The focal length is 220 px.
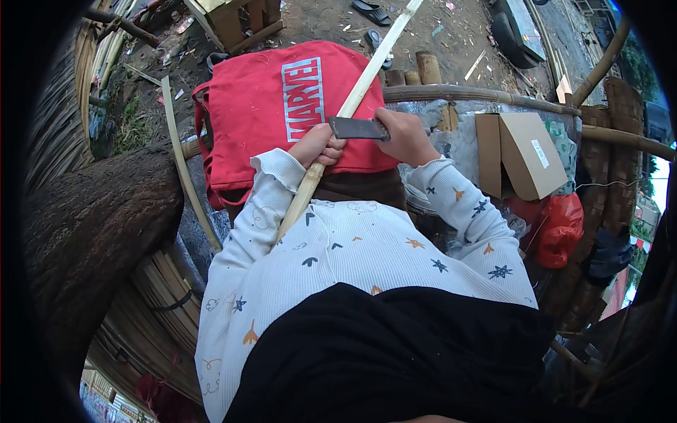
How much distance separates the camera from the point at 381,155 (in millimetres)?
397

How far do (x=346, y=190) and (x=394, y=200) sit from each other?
3.92 inches

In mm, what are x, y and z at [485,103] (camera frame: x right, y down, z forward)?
(429, -344, 545)

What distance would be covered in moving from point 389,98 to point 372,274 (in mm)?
443

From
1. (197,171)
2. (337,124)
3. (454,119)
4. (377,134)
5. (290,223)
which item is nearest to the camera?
(337,124)

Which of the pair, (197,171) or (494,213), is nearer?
(494,213)

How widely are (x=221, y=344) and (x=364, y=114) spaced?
0.418 m

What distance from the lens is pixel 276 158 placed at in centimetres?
33.1

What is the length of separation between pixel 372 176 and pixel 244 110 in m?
0.276

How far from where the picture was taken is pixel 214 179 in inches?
12.96

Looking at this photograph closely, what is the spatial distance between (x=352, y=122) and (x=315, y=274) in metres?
0.201

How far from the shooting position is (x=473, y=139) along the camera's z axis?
0.576 metres

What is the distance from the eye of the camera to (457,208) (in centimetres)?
35.1

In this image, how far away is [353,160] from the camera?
38.1cm

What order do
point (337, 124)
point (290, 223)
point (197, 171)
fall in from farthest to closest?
point (197, 171), point (290, 223), point (337, 124)

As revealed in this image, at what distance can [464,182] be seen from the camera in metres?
0.344

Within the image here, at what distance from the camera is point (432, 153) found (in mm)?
348

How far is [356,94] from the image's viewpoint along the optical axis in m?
0.374

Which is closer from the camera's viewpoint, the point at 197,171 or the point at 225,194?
the point at 225,194

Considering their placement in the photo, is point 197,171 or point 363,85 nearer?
point 363,85

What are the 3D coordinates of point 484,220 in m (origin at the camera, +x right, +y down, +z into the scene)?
(0.232, 0.019, 0.331)

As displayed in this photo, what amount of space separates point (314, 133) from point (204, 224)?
396 millimetres

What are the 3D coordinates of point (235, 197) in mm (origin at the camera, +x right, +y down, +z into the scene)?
(-230, -24, 381)
